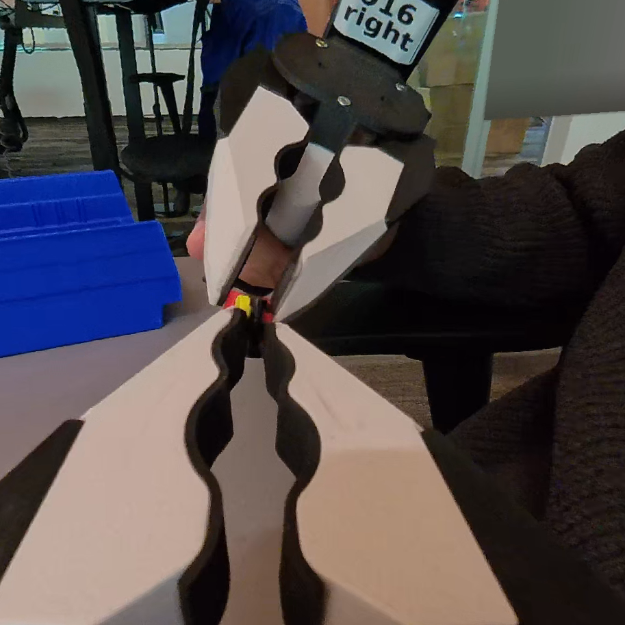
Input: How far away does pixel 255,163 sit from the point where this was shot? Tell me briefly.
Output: Roughly 195 millimetres.
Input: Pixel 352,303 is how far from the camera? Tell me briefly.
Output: Its depth is about 417 millimetres.
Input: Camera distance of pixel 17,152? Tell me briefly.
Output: The depth is 4840 millimetres.
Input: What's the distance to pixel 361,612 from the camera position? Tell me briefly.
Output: About 64 millimetres.
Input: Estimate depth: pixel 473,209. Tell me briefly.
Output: It's about 384 millimetres away.
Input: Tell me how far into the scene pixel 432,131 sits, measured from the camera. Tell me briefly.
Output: I'd say 4501 millimetres.
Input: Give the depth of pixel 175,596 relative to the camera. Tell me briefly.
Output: About 63 millimetres from the camera.
